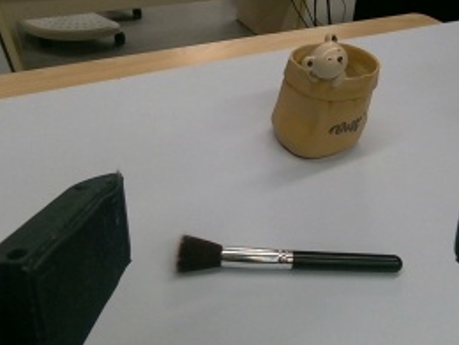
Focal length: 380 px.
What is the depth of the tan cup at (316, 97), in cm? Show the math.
Real span ≈ 7.4 cm
Endpoints: (281, 88), (366, 112)
Apparent span = sqrt((366 - 281)^2 + (112 - 88)^2) = 88 px
Depth = focal length * real span / apparent span = 380 * 7.4 / 88 = 32.0 cm
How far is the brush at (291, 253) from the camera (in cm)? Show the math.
Real span ≈ 12.4 cm
Endpoints: (179, 253), (368, 253)
Apparent span = 368 - 179 = 189 px
Depth = focal length * real span / apparent span = 380 * 12.4 / 189 = 24.9 cm
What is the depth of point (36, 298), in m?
0.06
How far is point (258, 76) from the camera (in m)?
0.45
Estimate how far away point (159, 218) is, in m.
0.28
